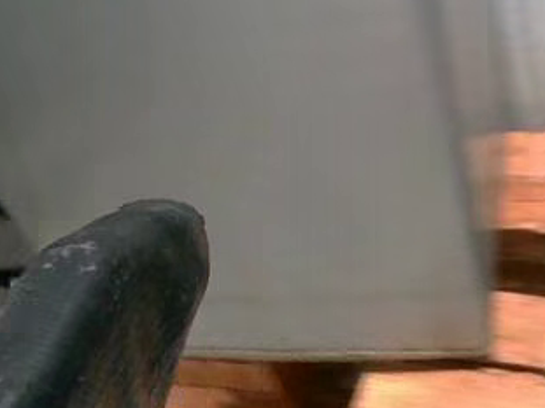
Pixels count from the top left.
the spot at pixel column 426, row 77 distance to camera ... 486 mm
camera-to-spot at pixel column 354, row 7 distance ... 467 mm
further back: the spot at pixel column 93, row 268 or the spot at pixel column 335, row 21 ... the spot at pixel column 335, row 21
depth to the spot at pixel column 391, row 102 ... 508 mm
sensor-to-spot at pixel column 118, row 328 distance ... 74 mm
